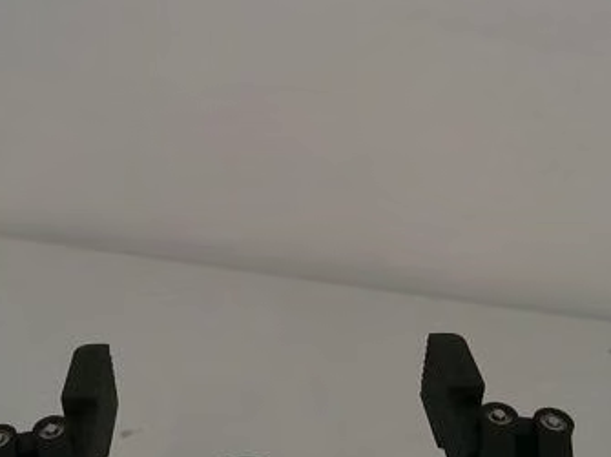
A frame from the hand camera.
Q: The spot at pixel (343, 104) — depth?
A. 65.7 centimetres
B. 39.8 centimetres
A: B
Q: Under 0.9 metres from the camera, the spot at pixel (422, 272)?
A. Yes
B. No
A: A
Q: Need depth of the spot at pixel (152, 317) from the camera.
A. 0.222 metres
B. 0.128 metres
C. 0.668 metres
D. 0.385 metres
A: D
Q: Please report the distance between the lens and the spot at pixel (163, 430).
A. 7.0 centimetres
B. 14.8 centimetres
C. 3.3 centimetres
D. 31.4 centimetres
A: D
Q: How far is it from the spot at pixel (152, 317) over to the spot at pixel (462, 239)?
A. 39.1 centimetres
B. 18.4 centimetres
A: B
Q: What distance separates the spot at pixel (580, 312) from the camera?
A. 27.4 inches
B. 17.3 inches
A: B
